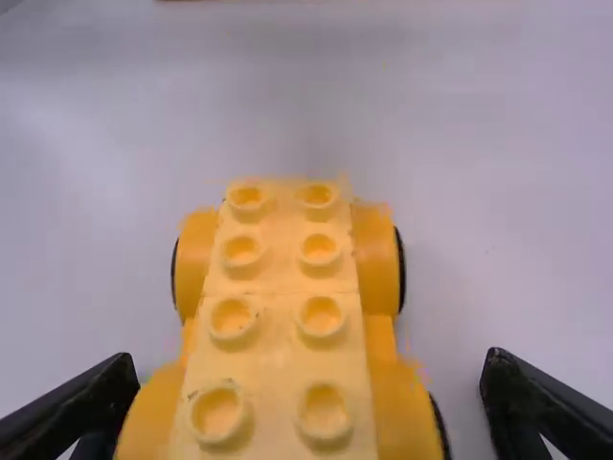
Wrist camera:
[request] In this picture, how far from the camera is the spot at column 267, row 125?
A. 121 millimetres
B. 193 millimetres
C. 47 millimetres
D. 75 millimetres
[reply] B.
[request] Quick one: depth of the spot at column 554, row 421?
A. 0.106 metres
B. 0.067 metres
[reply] B.
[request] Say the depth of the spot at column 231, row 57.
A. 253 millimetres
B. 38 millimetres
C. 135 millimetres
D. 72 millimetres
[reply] A.
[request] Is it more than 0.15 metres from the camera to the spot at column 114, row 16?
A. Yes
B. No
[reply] A.
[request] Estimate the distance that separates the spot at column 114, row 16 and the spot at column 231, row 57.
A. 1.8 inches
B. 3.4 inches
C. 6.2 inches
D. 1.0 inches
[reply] C.
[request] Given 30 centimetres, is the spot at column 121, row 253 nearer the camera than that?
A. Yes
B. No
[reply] A.
